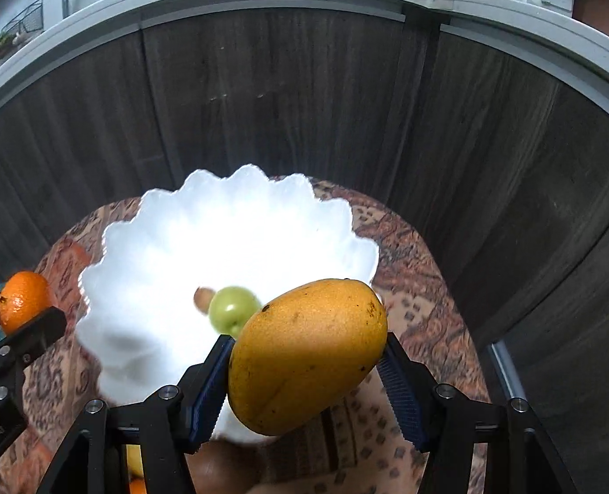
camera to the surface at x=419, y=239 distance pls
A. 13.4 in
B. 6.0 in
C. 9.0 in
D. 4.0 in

A.

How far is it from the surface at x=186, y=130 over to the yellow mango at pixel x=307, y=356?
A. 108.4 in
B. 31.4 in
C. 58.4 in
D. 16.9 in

D.

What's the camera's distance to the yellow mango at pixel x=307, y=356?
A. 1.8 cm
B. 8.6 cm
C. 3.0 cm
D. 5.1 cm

B.

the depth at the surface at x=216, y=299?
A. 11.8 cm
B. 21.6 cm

B.

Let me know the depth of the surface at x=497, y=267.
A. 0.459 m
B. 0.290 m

B.

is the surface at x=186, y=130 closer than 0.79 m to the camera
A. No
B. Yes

B.

